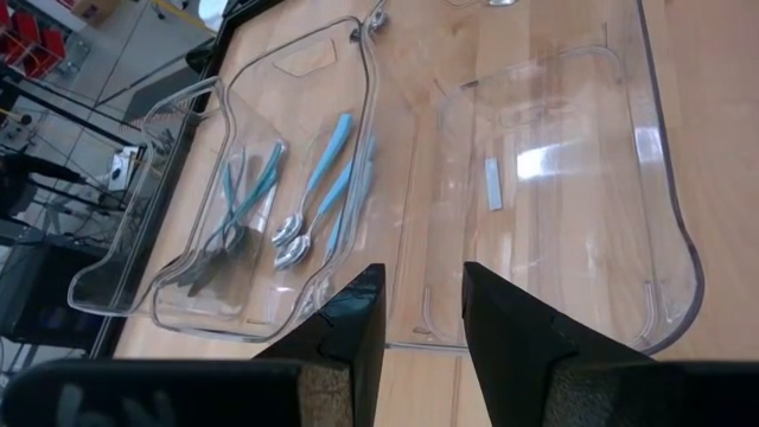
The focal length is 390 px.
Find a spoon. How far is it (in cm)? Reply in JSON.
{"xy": [288, 230], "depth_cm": 39.7}
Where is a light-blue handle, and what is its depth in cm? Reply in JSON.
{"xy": [340, 132], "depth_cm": 41.0}
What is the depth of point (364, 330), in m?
0.07
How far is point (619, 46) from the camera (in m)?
0.28
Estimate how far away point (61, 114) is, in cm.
271.7
